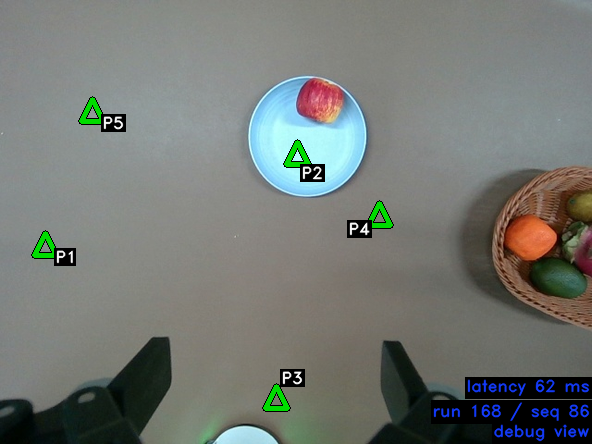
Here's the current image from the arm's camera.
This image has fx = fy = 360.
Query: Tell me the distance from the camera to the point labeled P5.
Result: Approx. 62.5 cm.
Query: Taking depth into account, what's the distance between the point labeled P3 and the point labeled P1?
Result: Approx. 53.2 cm.
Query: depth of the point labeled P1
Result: Approx. 66.7 cm.
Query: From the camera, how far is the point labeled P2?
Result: Approx. 62.5 cm.
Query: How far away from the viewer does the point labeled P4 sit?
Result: Approx. 64.9 cm.
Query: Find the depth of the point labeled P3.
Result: Approx. 71.4 cm.
